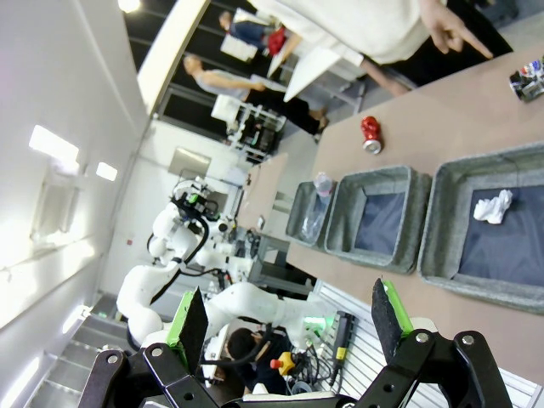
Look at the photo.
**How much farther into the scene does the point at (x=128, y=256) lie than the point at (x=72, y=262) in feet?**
~7.3 feet

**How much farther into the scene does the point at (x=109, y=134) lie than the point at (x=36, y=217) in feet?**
~4.9 feet

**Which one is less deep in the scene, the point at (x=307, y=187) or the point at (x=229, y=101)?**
the point at (x=307, y=187)

